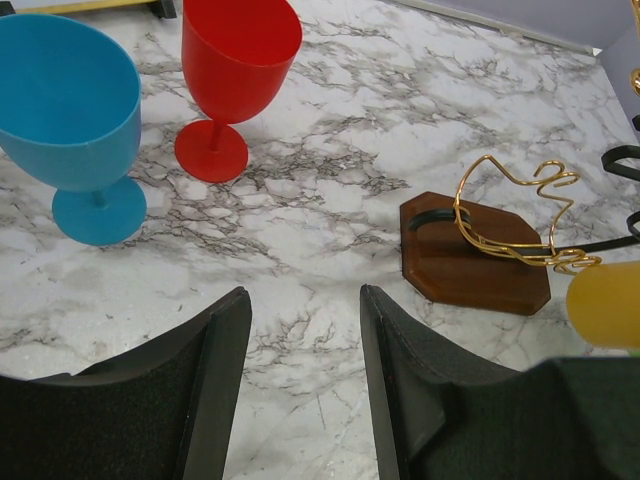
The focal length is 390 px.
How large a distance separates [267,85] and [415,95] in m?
0.336

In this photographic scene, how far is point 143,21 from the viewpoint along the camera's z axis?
433 mm

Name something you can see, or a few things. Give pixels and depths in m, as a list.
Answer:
- marble-patterned table [400,111]: 0.531 m
- red plastic goblet [241,51]: 0.317 m
- blue plastic goblet [70,100]: 0.257 m

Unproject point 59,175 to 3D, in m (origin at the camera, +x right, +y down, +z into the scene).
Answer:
(-0.152, -0.040, 0.223)

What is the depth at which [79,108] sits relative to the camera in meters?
0.264

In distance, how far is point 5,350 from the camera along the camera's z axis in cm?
28.9

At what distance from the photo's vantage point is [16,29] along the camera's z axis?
8.29 inches

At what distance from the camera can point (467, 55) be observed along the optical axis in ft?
2.093

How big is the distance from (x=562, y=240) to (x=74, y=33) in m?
0.604

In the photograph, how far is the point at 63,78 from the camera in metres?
0.243

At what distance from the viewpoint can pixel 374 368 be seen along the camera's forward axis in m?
0.113

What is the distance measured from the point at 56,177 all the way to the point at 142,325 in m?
0.148

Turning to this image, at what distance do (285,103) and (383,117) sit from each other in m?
0.134

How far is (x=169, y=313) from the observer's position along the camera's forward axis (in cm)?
33.9

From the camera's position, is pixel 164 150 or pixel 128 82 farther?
pixel 164 150

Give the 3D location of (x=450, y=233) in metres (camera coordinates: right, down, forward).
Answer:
(0.150, -0.014, 0.465)
